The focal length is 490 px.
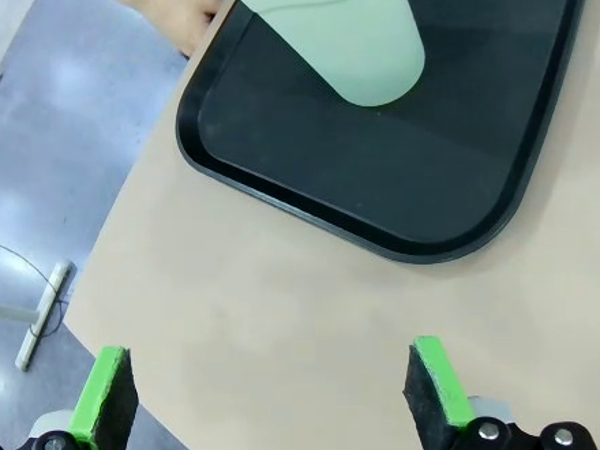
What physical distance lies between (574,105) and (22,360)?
201.0cm

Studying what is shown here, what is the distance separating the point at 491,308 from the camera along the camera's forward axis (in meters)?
0.250

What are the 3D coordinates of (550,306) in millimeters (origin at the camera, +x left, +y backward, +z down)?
(-132, -235, 43)

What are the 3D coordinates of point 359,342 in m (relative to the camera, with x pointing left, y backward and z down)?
(-0.034, -0.278, 0.068)

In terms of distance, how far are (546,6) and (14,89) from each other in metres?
2.773

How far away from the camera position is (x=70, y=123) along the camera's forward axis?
1.965 metres

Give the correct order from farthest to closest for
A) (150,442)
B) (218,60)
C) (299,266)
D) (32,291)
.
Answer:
1. (32,291)
2. (150,442)
3. (218,60)
4. (299,266)

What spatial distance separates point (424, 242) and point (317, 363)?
95 millimetres

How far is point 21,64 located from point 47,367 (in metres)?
1.740

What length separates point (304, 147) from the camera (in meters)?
0.326

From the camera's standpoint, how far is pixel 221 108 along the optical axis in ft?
1.209

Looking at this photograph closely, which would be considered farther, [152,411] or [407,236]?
[152,411]

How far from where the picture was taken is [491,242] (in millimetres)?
260

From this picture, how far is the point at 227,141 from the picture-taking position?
35.7 cm

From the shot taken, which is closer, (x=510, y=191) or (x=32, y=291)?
(x=510, y=191)

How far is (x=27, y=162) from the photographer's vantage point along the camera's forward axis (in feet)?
6.743

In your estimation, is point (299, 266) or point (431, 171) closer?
point (431, 171)

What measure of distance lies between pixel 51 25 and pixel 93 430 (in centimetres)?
285.9

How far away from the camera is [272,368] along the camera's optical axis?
298 mm

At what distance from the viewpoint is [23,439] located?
1.637 meters

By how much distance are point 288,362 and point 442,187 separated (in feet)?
0.455

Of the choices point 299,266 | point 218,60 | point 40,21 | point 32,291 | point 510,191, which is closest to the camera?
point 510,191

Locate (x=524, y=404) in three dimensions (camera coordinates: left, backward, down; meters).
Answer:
(-0.117, -0.228, 0.093)
